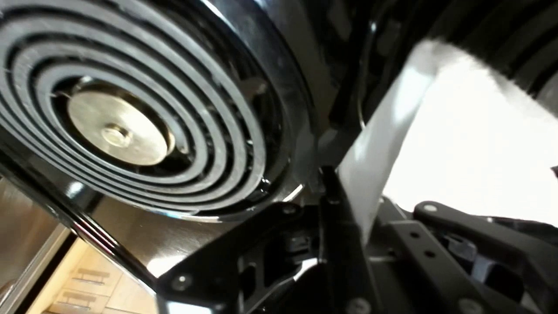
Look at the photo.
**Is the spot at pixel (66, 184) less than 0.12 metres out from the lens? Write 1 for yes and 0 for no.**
0

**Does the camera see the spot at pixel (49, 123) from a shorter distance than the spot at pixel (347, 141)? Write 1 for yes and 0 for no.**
0

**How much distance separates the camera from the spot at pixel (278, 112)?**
In this image, the depth of the spot at pixel (278, 112) is roughly 0.167 metres.

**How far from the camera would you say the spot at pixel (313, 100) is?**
The distance between the lens and the spot at pixel (313, 100) is 0.161 metres.

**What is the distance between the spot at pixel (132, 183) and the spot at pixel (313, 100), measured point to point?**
The straight-line distance between the spot at pixel (132, 183) and the spot at pixel (313, 100) is 0.158 metres.

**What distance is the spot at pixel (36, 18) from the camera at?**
From the lens, the spot at pixel (36, 18) is about 0.143 metres away.

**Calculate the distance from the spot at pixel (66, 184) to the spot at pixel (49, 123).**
A straight line from the spot at pixel (66, 184) to the spot at pixel (49, 123) would be 0.111 metres long.

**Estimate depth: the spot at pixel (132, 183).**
The distance from the camera to the spot at pixel (132, 183) is 0.240 metres.

